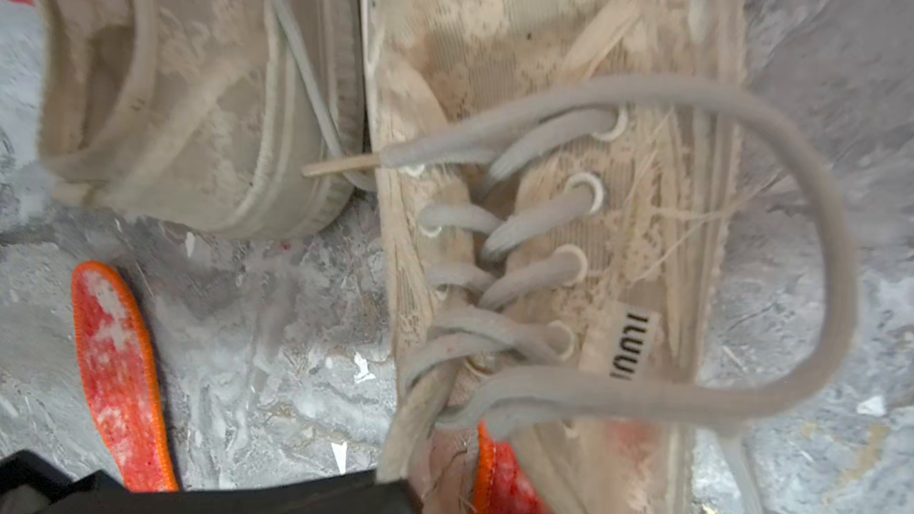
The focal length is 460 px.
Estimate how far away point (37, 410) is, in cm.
37.9
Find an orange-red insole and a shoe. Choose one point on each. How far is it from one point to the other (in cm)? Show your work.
Orange-red insole: pixel (117, 359), depth ≈ 29.2 cm
Shoe: pixel (553, 23), depth ≈ 11.9 cm
Gap in the image plane ≈ 25.9 cm
Depth gap = 29.2 - 11.9 = 17.3 cm
Straight-line distance = √(gap in the image plane² + depth gap²) = √(25.9² + 17.3²) = 31.1 cm
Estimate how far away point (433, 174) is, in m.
0.114
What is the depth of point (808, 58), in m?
0.122
